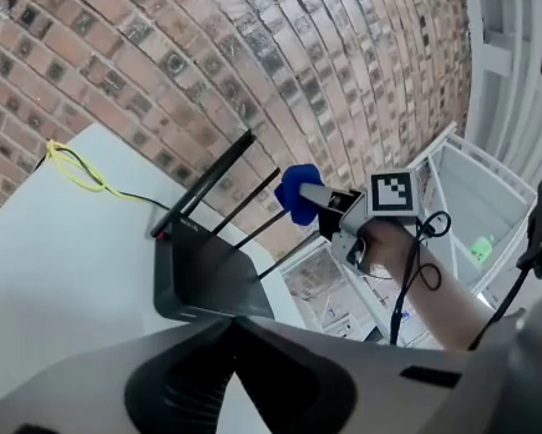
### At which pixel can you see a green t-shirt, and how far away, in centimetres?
I don't see any green t-shirt in this image.

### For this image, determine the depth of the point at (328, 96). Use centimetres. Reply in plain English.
Around 51.6 cm.

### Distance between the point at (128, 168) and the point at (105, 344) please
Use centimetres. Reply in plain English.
Estimated: 33.3 cm.

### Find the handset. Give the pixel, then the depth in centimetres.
I'd need a view that shows the handset, and this one doesn't.

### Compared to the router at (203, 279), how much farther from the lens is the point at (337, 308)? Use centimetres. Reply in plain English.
Close to 134.8 cm.

